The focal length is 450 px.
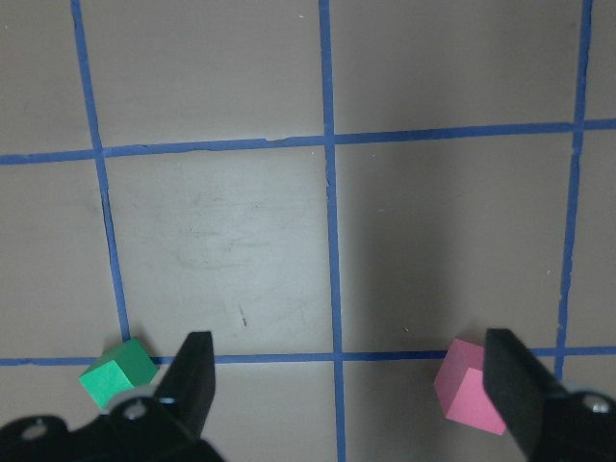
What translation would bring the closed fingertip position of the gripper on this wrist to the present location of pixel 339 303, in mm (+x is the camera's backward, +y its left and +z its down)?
(-325, -14, 41)

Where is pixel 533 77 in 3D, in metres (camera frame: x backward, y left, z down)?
(-0.423, -0.205, -0.143)

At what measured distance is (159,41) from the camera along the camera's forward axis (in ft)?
1.423

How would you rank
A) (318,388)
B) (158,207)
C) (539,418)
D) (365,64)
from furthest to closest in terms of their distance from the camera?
(318,388)
(158,207)
(365,64)
(539,418)

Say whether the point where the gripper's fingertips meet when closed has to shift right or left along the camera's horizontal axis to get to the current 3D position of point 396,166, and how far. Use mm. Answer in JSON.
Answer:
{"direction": "right", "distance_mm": 68}

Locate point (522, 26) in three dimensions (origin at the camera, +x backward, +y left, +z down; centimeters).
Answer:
(-41.4, -19.0, -18.7)

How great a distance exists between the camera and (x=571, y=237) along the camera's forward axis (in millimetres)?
454

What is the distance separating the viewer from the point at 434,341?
48.7 centimetres

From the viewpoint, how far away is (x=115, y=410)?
0.320 ft

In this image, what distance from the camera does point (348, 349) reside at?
0.495 meters

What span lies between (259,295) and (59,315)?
23.0cm

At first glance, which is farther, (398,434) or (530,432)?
(398,434)

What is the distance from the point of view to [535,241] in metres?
0.457

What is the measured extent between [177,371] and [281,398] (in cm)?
42.6

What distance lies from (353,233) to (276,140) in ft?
0.403

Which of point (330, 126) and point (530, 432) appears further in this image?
point (330, 126)

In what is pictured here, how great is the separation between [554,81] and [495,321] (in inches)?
9.72

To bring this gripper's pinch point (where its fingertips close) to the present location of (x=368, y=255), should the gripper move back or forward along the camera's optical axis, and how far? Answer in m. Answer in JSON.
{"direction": "forward", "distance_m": 0.311}

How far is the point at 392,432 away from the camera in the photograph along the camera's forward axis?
0.515 m

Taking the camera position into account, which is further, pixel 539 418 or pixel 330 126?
pixel 330 126

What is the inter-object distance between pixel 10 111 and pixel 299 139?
29.7 cm

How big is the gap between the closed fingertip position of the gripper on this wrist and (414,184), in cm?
31.6

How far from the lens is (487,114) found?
0.432 m

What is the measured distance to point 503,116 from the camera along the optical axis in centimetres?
43.2

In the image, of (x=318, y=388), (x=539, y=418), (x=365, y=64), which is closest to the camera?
(x=539, y=418)

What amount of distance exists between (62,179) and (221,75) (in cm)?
20.2

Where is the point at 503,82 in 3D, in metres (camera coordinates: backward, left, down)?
(-0.425, -0.178, -0.139)
